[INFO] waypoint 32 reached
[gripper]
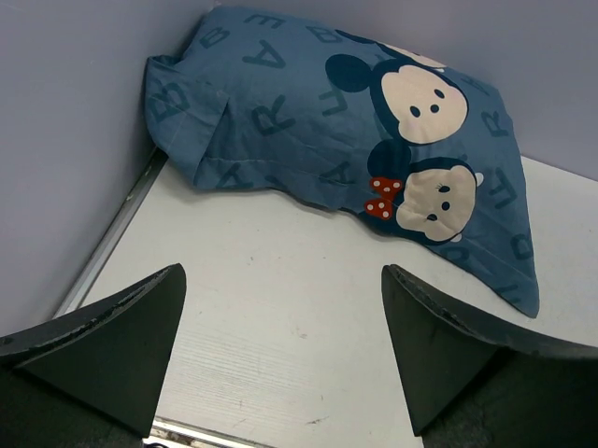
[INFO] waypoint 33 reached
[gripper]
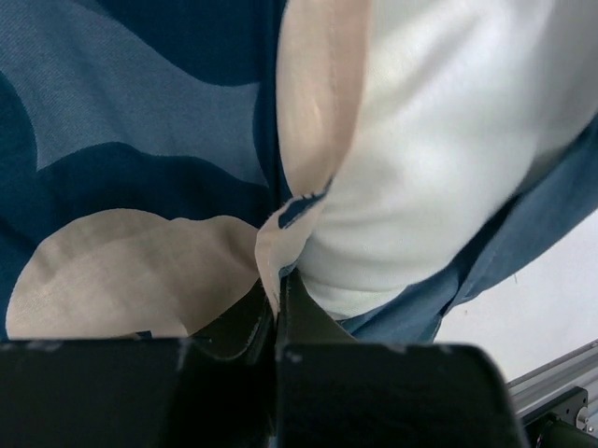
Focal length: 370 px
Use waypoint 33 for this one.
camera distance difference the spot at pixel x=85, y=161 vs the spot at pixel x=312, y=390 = 11cm.
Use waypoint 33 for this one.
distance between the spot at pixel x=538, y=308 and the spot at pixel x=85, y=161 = 45cm.
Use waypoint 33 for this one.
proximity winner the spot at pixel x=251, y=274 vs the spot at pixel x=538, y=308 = The spot at pixel x=251, y=274.
